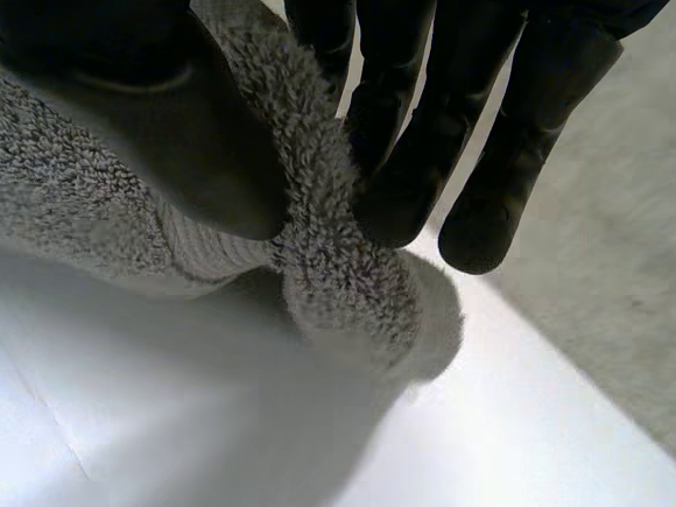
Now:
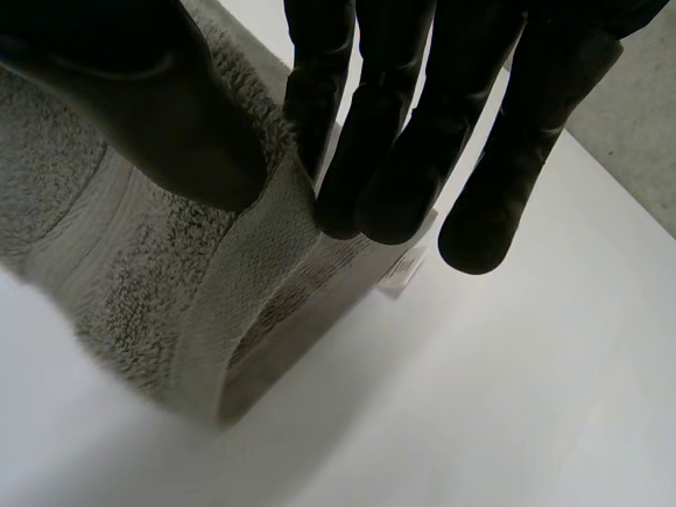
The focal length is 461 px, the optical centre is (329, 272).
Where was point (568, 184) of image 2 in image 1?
[535, 387]
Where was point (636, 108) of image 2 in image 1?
[589, 301]
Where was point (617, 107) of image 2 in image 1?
[570, 298]
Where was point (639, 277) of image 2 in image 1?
[628, 504]
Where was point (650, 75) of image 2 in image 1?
[598, 271]
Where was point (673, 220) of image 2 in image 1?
[641, 414]
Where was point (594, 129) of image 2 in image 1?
[550, 317]
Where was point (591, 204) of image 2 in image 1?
[562, 408]
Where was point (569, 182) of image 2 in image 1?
[536, 383]
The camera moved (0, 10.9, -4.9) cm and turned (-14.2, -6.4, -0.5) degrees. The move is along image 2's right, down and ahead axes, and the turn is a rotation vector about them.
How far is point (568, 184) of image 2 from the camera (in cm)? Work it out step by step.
Same point in image 1: (535, 387)
Lens distortion: small
Corrected for the turn = (535, 387) rotated by (14.2, 6.4, 0.5) degrees = (592, 276)
Parallax in y = 276 - 184 = 92 px
Pixels from centre = 276 - 272 = 4 px
Depth = (focal length * move down - pixels from centre * move ahead) / parallax = (461 * 10.9 - 4 * (-4.9)) / 92 = (5024.9 - (-19.6)) / 92 = 5044.5 / 92 = 54.8 cm
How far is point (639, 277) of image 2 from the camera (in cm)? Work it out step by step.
Same point in image 1: (628, 504)
Lens distortion: small
Corrected for the turn = (628, 504) rotated by (14.2, 6.4, 0.5) degrees = (673, 389)
Parallax in y = 389 - 277 = 112 px
Pixels from centre = 389 - 272 = 117 px
Depth = (focal length * move down - pixels from centre * move ahead) / parallax = (461 * 10.9 - 117 * (-4.9)) / 112 = (5024.9 - (-573.3)) / 112 = 5598.2 / 112 = 50.0 cm
